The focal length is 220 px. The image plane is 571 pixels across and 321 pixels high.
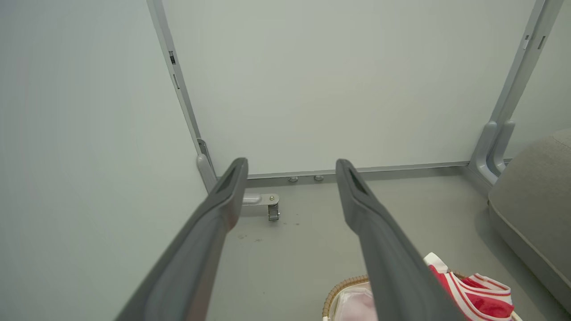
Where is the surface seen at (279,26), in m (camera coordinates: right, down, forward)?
(-0.013, -0.309, 0.527)

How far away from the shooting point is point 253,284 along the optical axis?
0.537 meters

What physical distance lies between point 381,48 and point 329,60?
135 mm

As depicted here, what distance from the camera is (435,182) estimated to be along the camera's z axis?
0.795 meters

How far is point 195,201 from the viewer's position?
558mm

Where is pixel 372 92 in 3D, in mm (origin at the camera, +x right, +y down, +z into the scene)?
(251, -173, 624)

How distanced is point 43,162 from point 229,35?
45.5 cm

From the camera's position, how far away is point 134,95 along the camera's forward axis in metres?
0.354

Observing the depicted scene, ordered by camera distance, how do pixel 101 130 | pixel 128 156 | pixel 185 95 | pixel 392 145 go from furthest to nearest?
pixel 392 145
pixel 185 95
pixel 128 156
pixel 101 130

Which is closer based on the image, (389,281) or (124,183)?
(389,281)

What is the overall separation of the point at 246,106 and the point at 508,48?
0.748 m

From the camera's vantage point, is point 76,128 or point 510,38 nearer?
point 76,128

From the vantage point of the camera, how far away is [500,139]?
0.705m

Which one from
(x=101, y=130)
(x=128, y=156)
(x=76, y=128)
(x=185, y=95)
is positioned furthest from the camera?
(x=185, y=95)

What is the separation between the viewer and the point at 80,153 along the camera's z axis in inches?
9.99

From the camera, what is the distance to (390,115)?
662 mm

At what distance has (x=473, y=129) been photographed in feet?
2.280

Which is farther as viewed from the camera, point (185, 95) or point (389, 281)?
point (185, 95)

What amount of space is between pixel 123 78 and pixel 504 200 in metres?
0.842

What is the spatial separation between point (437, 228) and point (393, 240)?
0.730 meters

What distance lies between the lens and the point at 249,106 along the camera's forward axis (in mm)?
636

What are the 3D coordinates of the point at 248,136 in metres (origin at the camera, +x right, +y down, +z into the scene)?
(-0.116, -0.052, 0.690)

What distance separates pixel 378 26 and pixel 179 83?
0.529m
